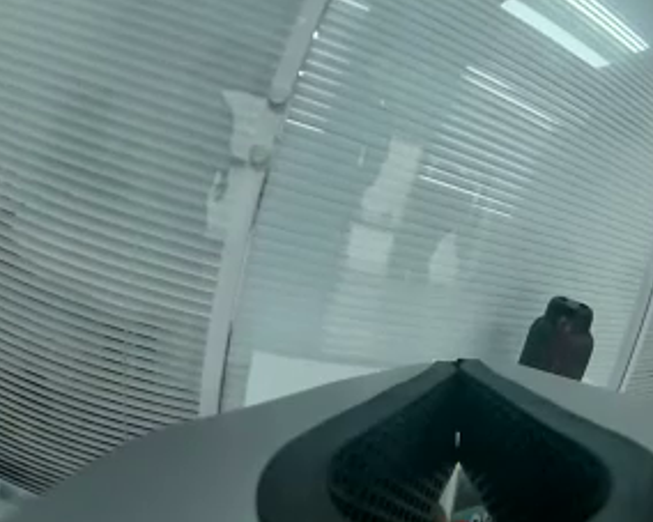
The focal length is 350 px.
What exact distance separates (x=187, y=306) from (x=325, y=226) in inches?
10.74

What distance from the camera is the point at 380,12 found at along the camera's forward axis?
513 mm

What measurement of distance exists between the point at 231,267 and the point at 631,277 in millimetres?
953

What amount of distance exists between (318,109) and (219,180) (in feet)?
0.648

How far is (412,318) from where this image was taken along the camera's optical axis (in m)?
0.671

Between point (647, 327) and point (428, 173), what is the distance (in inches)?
31.97

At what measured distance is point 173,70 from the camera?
52.7cm

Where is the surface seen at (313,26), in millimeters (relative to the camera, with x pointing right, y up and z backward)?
(-46, 380, -512)

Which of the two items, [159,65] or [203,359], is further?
[203,359]

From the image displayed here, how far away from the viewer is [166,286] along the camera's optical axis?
24.41 inches

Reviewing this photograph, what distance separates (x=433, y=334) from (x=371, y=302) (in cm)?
14.9

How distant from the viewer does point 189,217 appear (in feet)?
1.942

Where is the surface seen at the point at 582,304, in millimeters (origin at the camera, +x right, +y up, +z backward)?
(477, -109, -553)

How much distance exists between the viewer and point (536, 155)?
595mm

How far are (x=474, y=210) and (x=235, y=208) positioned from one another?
0.429m

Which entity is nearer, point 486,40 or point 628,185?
point 486,40

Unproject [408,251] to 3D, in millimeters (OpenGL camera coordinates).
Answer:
(147, 14, -634)

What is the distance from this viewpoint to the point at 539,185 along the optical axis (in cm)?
61.3

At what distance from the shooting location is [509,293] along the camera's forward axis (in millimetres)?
674

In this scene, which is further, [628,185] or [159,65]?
[628,185]

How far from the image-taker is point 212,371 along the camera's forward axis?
2.158 feet
